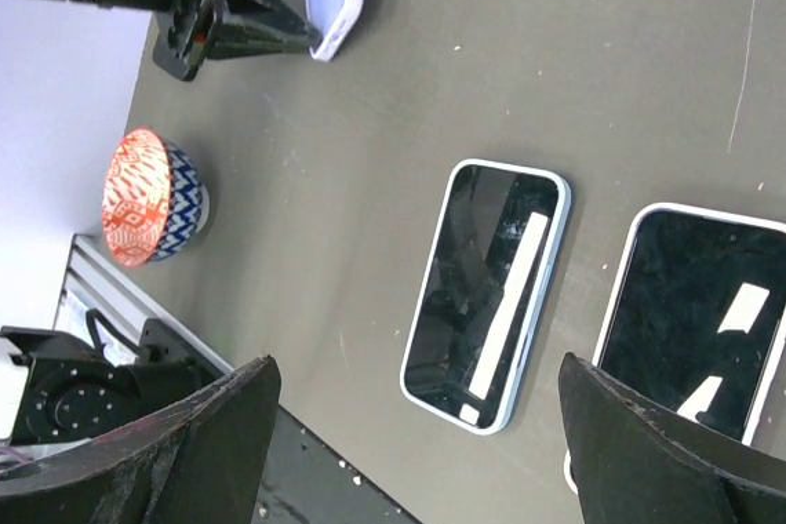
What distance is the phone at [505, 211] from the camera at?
30.4 cm.

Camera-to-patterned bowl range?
45.2 cm.

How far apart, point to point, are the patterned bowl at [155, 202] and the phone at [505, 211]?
31.4 cm.

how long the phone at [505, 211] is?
15.2 cm.

